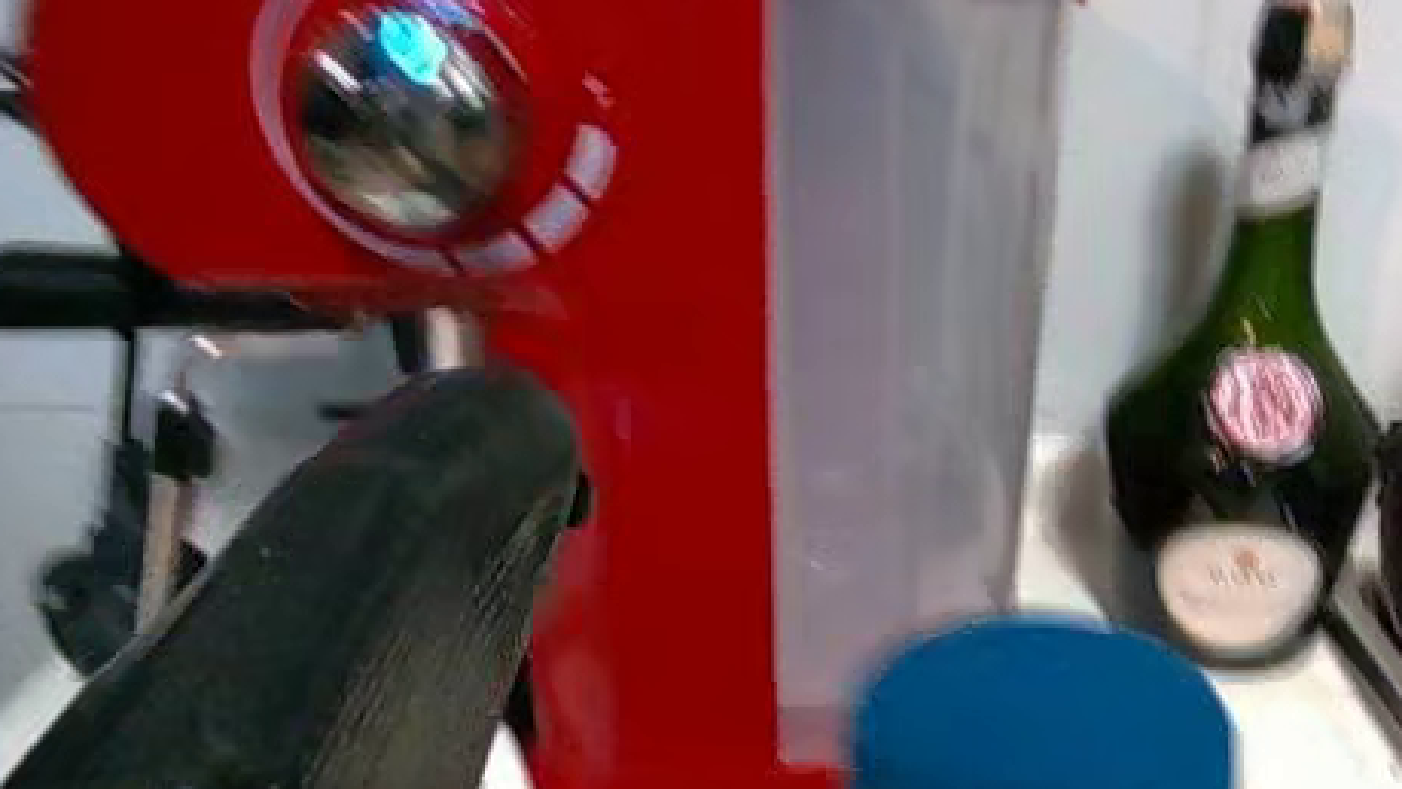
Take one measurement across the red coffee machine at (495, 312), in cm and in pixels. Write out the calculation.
True span ≈ 21.3 cm
Opposite edges: (151, 271), (1032, 376)
Span in the image = √((1032 - 151)² + (376 - 271)²) = 887 px
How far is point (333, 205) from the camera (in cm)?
26.2
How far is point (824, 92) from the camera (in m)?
0.262
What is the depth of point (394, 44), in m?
0.249
